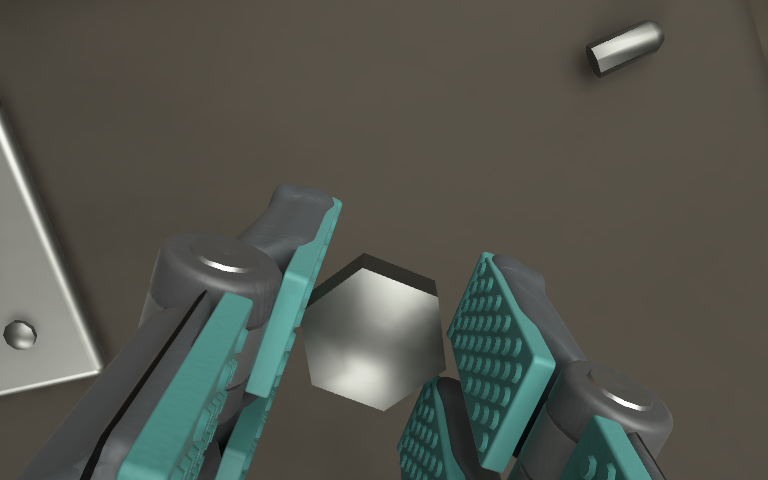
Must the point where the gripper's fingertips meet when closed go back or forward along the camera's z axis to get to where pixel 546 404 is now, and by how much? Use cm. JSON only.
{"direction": "back", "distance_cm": 3.1}

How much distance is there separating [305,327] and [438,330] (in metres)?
0.027

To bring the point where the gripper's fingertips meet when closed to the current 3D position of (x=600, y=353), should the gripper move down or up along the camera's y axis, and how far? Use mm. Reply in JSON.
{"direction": "down", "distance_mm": 20}

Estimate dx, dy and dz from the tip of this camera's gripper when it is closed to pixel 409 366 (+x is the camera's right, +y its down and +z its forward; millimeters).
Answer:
(8, 0, 6)

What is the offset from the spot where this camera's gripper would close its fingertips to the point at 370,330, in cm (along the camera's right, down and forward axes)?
(0.0, -0.7, 0.3)

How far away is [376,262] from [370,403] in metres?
0.029

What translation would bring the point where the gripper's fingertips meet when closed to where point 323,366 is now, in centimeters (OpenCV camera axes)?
(-0.9, 0.1, 0.8)

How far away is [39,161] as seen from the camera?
0.246m

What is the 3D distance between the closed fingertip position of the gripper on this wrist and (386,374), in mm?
7

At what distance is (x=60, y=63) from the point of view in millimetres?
235

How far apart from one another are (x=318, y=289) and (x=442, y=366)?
30 millimetres

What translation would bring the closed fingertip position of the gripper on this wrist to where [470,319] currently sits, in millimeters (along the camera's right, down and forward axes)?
(19, -10, 2)

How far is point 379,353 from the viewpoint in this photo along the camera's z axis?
0.431 ft

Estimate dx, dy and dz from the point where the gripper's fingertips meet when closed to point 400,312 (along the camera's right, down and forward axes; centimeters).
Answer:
(0.6, -1.1, 0.4)

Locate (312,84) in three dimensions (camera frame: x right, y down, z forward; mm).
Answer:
(-25, -55, 236)

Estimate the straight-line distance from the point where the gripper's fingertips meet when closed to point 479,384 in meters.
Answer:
0.023

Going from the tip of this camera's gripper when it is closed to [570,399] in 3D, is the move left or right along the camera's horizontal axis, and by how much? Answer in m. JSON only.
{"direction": "right", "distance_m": 0.027}

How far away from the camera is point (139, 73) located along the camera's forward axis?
0.236 meters

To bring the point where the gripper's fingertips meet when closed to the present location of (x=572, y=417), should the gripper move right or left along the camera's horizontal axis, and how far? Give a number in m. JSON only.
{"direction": "right", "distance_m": 0.028}

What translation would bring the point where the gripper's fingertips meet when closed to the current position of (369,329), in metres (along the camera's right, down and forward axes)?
(0.000, -0.008, 0.003)
